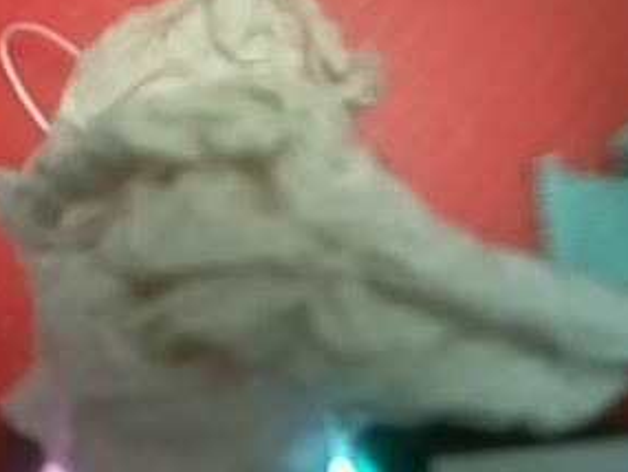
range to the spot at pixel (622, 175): 0.21 m
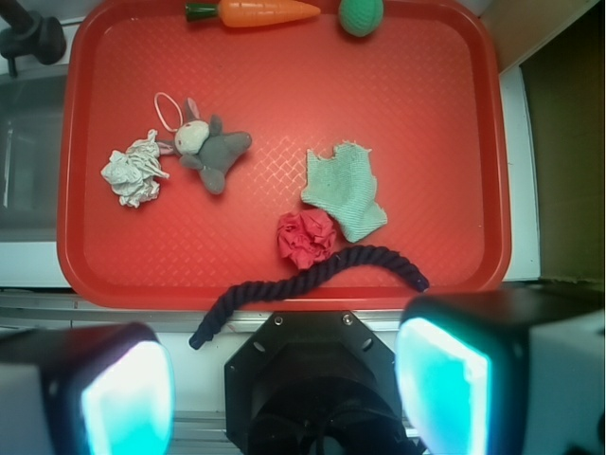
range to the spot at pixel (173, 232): 0.28 m
